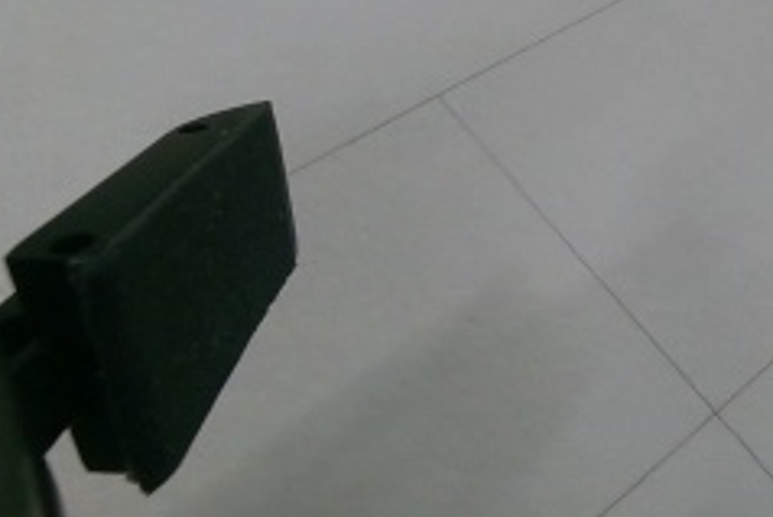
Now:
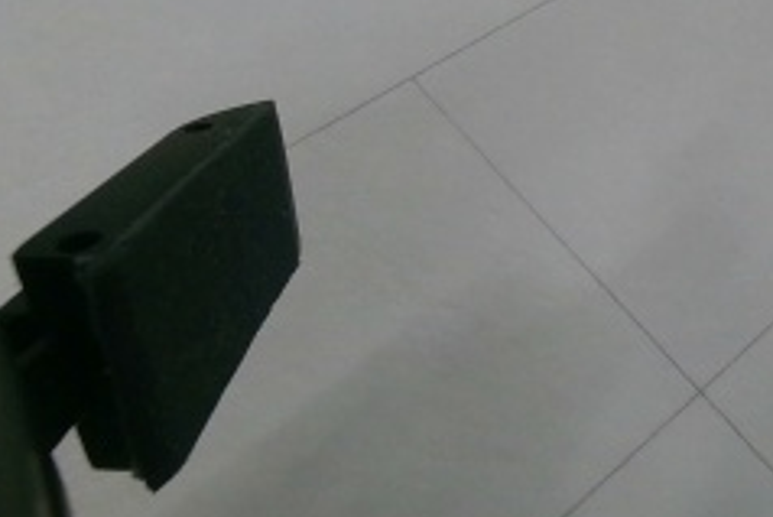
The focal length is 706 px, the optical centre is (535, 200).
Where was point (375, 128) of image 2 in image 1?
[400, 143]
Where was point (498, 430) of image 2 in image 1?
[517, 444]
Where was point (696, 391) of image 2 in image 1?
[712, 412]
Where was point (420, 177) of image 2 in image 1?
[444, 192]
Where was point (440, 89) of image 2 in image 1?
[464, 107]
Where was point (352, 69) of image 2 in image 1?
[379, 85]
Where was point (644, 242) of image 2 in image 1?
[662, 263]
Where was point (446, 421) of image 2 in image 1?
[466, 433]
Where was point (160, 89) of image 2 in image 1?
[191, 98]
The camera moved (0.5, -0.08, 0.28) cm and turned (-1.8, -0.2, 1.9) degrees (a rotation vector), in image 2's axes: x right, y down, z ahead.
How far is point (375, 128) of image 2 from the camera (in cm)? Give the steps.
Same point in image 1: (400, 143)
Lens distortion: small
Without the rotation = (400, 143) rotated by (1.8, 0.2, -1.9) degrees = (400, 125)
Disparity in x = 400 − 375 = 25 px
Pixels from centre = 400 − 535 = -135 px
Depth = (focal length × move right − pixels from centre × move ahead) / disparity = (706 × 0.5 − (-135) × 0.28) / 25 = (353 − (-37.8)) / 25 = 390.8 / 25 = 15.6 cm
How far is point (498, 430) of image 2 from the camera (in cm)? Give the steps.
Same point in image 1: (517, 444)
Lens distortion: small
Without the rotation = (517, 444) rotated by (1.8, 0.2, -1.9) degrees = (527, 420)
Disparity in x = 527 − 498 = 29 px
Pixels from centre = 527 − 535 = -8 px
Depth = (focal length × move right − pixels from centre × move ahead) / disparity = (706 × 0.5 − (-8) × 0.28) / 29 = (353 − (-2.24)) / 29 = 355.24 / 29 = 12.2 cm
